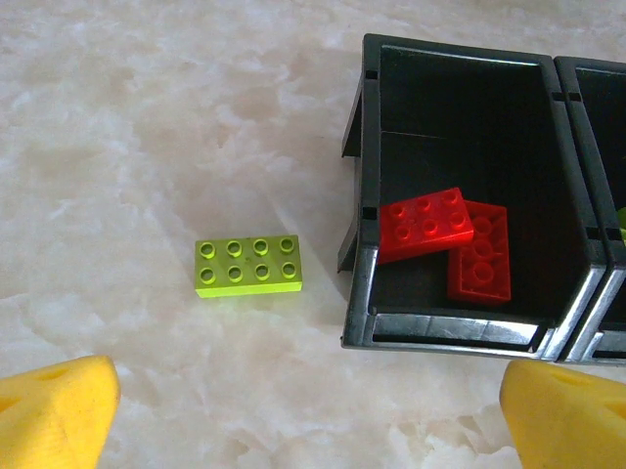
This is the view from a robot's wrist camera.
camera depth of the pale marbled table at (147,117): 293 mm
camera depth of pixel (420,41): 236 mm
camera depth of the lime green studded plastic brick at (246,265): 232 mm
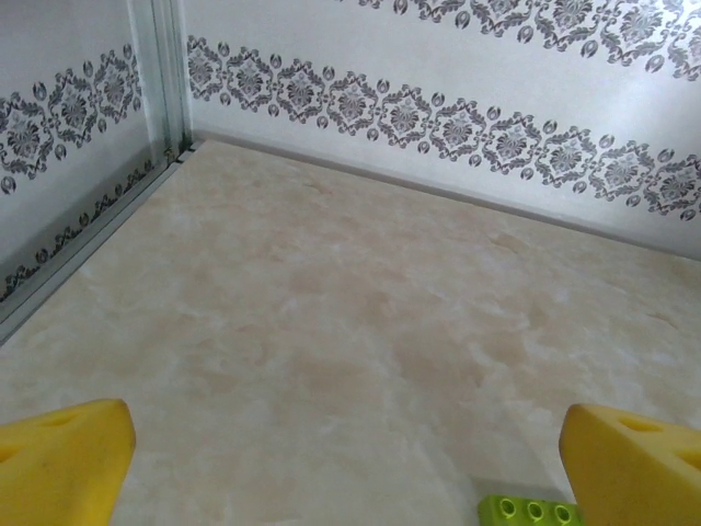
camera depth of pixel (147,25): 437 mm
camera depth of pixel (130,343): 306 mm
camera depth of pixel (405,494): 258 mm
